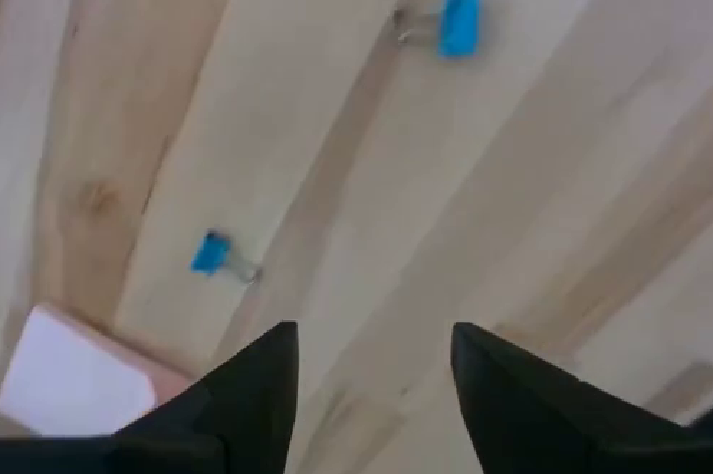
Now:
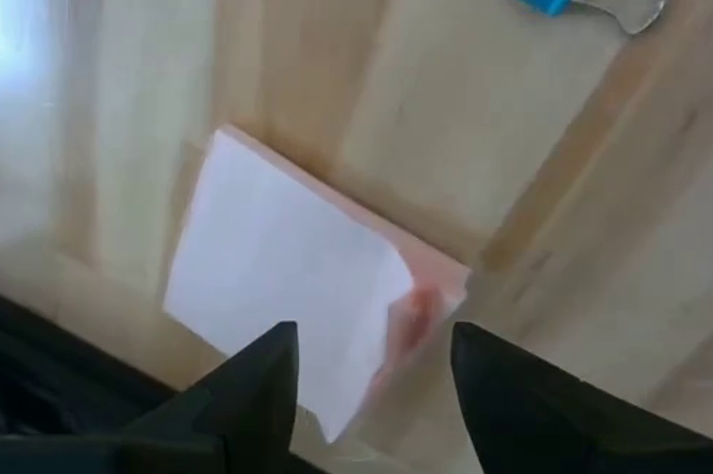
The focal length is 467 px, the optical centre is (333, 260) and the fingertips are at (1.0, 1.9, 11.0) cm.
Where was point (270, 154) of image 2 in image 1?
[72, 322]
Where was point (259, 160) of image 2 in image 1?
[64, 327]
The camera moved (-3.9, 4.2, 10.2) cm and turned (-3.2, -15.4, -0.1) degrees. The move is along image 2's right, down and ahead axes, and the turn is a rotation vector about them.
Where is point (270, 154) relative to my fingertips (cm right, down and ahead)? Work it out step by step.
In image 1: (72, 322)
Lens distortion: small
With the camera's turn undone = (72, 322) rotated by (3.2, 15.4, 0.1) degrees = (219, 290)
Parallax in y = 290 - 154 = 136 px
Pixels from centre = 290 - 260 = 30 px
Depth = (focal length · move down - pixels from centre · move ahead) / parallax = (467 · 4.2 - 30 · 10.2) / 136 = (1961.4 - 306) / 136 = 1655.4 / 136 = 12.2 cm
Right of the camera = (x - centre x) · depth / focal length = (270 - 333) · 12.2 / 467 = -1.6 cm
Down from the camera = (y - centre y) · depth / focal length = (154 - 260) · 12.2 / 467 = -2.8 cm
From the fingertips = (right, down, depth) - fingertips = (-1.6, -2.8, 12.2) - (1.0, 1.9, 11.0) = (-2.6, -4.7, 1.2) cm
Between the fingers? no
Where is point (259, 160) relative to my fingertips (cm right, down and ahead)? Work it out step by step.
In image 1: (64, 327)
Lens distortion: small
With the camera's turn undone = (64, 327) rotated by (3.2, 15.4, 0.1) degrees = (213, 295)
Parallax in y = 295 - 160 = 135 px
Pixels from centre = 295 - 260 = 35 px
Depth = (focal length · move down - pixels from centre · move ahead) / parallax = (467 · 4.2 - 35 · 10.2) / 135 = (1961.4 - 357) / 135 = 1604.4 / 135 = 11.9 cm
Right of the camera = (x - centre x) · depth / focal length = (259 - 333) · 11.9 / 467 = -1.9 cm
Down from the camera = (y - centre y) · depth / focal length = (160 - 260) · 11.9 / 467 = -2.5 cm
From the fingertips = (right, down, depth) - fingertips = (-1.9, -2.5, 11.9) - (1.0, 1.9, 11.0) = (-2.9, -4.4, 0.9) cm
Between the fingers? no
